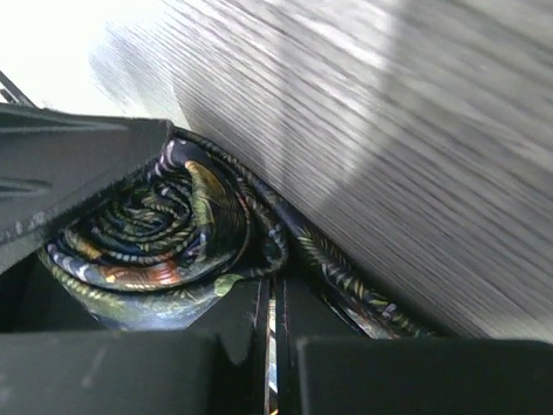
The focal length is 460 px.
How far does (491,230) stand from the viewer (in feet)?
0.213

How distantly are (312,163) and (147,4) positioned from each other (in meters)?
0.051

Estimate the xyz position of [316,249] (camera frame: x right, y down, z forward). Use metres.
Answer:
(0.010, 0.010, 0.114)

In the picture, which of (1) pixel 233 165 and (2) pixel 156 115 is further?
(2) pixel 156 115

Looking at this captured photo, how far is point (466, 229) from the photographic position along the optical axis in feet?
0.227

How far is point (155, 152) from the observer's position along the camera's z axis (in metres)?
0.119

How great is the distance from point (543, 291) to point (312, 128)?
0.150 ft

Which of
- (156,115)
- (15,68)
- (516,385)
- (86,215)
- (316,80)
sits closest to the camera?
(516,385)

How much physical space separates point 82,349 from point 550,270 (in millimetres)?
58

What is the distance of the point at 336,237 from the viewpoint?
0.112 metres

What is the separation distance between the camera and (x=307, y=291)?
0.108 meters

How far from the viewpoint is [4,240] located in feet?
0.362

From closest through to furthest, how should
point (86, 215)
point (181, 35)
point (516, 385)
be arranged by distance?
point (516, 385) → point (181, 35) → point (86, 215)

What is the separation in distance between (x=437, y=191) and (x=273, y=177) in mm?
54

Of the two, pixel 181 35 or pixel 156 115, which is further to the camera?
pixel 156 115

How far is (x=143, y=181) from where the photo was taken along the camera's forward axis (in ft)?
0.406

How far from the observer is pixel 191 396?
0.112ft

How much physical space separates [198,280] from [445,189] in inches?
2.82

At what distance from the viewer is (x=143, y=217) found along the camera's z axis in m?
0.123

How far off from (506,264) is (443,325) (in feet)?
0.123

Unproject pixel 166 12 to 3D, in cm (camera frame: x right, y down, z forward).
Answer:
(-2.3, -4.1, 9.6)

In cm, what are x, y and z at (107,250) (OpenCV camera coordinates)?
(-4.4, 1.1, 12.1)

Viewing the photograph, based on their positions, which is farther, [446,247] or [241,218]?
[241,218]
